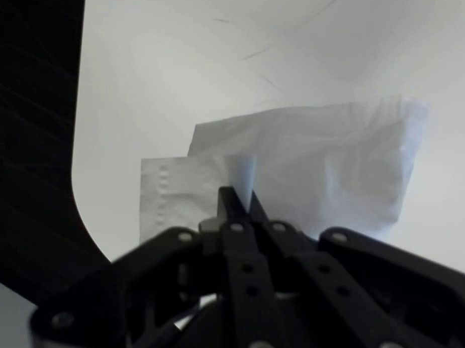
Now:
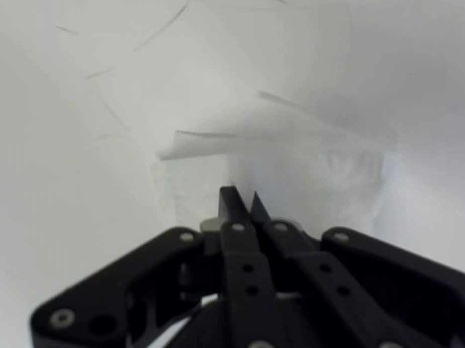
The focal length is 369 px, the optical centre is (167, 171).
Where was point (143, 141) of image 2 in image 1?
[300, 103]
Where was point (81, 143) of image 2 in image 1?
[239, 113]
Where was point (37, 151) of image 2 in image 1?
[194, 126]
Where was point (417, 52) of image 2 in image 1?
out of view
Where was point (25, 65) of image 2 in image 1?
[182, 57]
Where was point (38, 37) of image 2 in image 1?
[196, 33]
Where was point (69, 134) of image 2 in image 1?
[227, 108]
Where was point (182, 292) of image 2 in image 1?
on the gripper
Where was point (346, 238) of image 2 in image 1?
on the gripper
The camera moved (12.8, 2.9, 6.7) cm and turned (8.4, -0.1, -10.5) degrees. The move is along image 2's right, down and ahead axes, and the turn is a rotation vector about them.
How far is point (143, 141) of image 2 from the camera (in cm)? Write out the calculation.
In image 1: (300, 103)
Lens distortion: small
Without the rotation = (300, 103) rotated by (-8.4, 0.1, 10.5) degrees = (304, 183)
Parallax in x = 304 - 143 = 161 px
Pixels from centre = 304 - 167 = 137 px
Depth = (focal length × move right - pixels from centre × move ahead) / parallax = (369 × 12.8 - 137 × 6.7) / 161 = (4723.2 - 917.9) / 161 = 3805.3 / 161 = 23.6 cm
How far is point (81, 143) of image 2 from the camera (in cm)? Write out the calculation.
In image 1: (239, 113)
Lens distortion: small
Without the rotation = (239, 113) rotated by (-8.4, 0.1, 10.5) degrees = (243, 181)
Parallax in x = 243 - 81 = 162 px
Pixels from centre = 243 - 167 = 76 px
Depth = (focal length × move right - pixels from centre × move ahead) / parallax = (369 × 12.8 - 76 × 6.7) / 162 = (4723.2 - 509.2) / 162 = 4214 / 162 = 26.0 cm
